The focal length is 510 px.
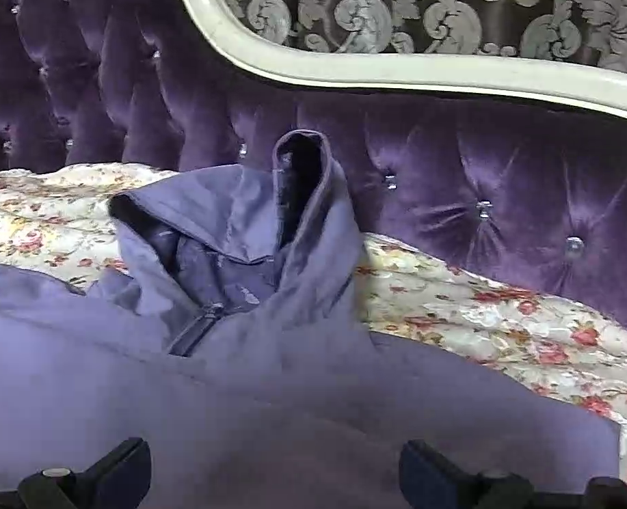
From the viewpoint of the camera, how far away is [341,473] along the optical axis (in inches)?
6.97

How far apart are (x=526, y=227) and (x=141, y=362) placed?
1.056ft

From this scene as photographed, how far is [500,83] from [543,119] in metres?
0.055

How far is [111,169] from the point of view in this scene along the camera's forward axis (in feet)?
1.981

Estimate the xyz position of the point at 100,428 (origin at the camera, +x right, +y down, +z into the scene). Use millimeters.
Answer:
(-87, 70, 186)

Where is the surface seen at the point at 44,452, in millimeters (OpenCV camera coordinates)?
(-106, 76, 170)

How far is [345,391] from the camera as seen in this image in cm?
22.2

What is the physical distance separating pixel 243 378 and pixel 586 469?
166 millimetres

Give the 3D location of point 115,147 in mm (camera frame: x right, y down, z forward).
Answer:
(-272, -156, 664)

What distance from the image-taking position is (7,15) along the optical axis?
2.002ft

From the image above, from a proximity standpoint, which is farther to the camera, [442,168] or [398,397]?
[442,168]

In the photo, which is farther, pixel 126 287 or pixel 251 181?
pixel 251 181

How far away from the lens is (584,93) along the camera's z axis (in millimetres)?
374

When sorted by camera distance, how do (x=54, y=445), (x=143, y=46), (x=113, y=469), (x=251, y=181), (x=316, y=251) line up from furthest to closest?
(x=143, y=46) > (x=251, y=181) > (x=316, y=251) > (x=54, y=445) > (x=113, y=469)

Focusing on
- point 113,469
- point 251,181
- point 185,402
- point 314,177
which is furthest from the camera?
point 251,181

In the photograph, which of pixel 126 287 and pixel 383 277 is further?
pixel 383 277

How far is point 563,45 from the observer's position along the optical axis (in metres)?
0.420

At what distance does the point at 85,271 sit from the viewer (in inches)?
15.03

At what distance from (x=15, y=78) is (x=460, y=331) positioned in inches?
27.73

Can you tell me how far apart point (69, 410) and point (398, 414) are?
0.143 meters

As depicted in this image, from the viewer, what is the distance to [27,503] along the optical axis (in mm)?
64

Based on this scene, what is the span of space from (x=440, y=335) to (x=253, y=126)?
34.9 cm

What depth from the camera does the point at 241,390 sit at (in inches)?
8.55
